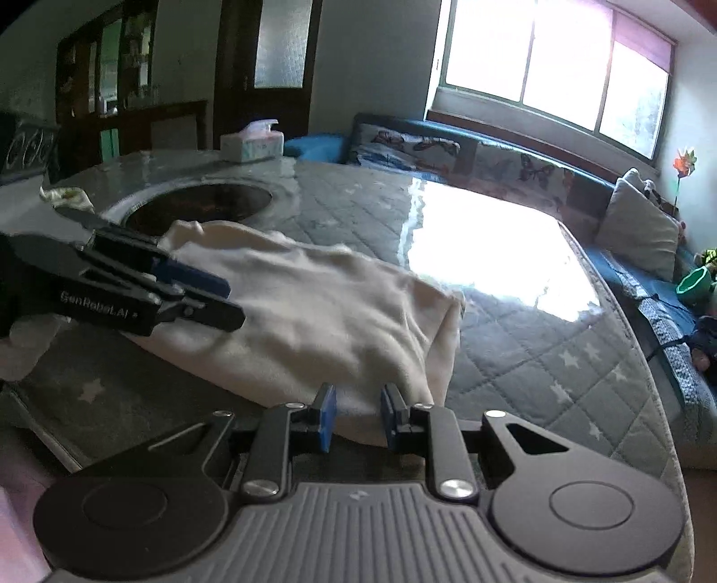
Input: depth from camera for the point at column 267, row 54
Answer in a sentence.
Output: Along the camera's viewing axis, the point at column 267, row 54 is 2.050m out.
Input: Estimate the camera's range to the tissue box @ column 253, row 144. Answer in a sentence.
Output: The distance from the camera to the tissue box @ column 253, row 144 is 0.618m.
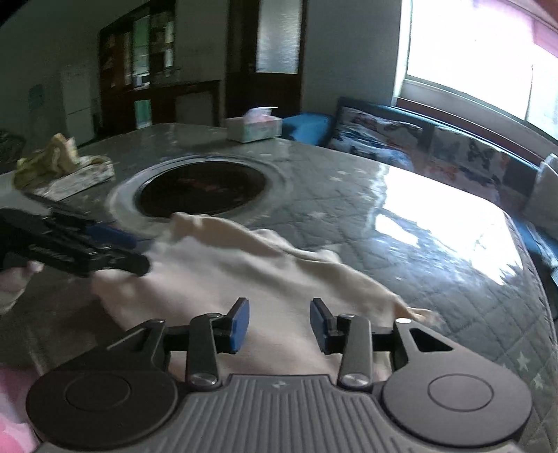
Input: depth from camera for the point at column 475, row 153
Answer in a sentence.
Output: Along the camera's viewing axis, the point at column 475, row 153 is 1.310m out.
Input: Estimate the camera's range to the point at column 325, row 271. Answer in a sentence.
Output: The distance from the camera to the point at column 325, row 271 is 0.235m.
